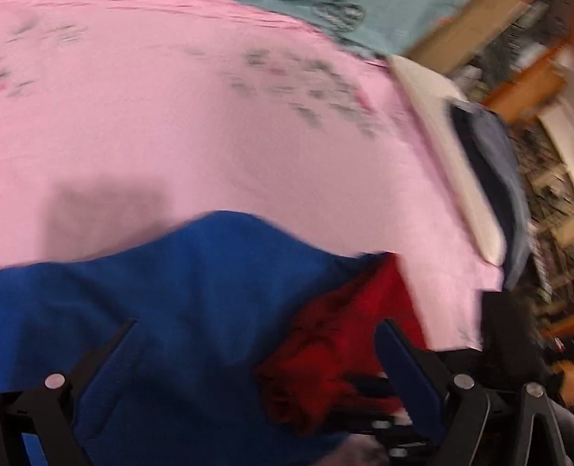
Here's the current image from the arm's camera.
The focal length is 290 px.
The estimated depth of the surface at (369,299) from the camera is 247 millimeters.
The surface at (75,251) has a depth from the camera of 157 millimeters.
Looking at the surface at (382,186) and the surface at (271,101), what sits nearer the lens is the surface at (271,101).
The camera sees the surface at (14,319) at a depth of 103 millimeters.
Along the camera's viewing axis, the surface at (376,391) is 196 millimeters out.
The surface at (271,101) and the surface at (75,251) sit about 295 millimeters from each other.
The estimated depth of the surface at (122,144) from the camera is 209 millimeters.
